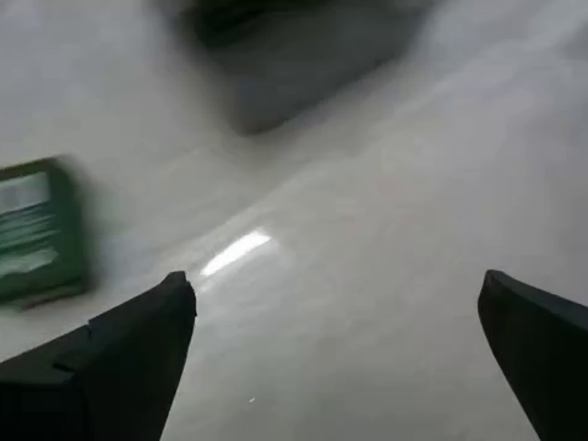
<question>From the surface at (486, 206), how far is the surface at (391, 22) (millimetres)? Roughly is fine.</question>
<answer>164 millimeters</answer>
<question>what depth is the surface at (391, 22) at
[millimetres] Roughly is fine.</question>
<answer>316 millimeters</answer>
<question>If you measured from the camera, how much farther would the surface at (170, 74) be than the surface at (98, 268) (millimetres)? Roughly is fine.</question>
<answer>39 millimeters</answer>
